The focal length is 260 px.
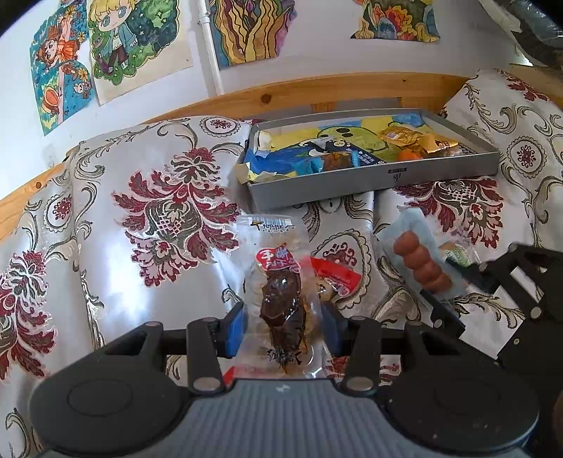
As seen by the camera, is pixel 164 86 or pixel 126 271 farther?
pixel 164 86

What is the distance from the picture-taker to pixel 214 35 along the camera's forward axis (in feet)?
1.328

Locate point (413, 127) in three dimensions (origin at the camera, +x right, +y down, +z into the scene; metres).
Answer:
(0.252, -0.227, 0.427)

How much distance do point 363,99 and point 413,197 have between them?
28.7 cm

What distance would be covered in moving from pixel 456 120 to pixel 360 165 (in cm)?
24.0

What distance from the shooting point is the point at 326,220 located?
0.292m

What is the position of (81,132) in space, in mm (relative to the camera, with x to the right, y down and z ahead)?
(-530, -291, 481)

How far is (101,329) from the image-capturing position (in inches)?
6.18

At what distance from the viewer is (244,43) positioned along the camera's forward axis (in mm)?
421

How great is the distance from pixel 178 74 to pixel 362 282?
0.551 m

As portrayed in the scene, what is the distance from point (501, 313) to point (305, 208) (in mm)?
248

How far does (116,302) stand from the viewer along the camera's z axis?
0.181 metres

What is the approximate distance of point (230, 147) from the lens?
349 millimetres

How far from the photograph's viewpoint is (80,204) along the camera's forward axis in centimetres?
22.6

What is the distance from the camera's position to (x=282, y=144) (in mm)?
432

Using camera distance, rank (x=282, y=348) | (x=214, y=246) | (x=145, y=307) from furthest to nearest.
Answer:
(x=214, y=246) → (x=145, y=307) → (x=282, y=348)

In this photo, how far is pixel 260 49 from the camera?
1.420 ft

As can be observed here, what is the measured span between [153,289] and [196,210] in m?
0.102

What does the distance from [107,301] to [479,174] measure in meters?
0.446

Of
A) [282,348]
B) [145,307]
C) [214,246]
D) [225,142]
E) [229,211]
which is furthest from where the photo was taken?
[225,142]

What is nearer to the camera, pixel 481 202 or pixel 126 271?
pixel 126 271

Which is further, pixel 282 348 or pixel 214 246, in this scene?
pixel 214 246

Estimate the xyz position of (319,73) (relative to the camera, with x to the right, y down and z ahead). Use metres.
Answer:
(0.075, -0.363, 0.467)
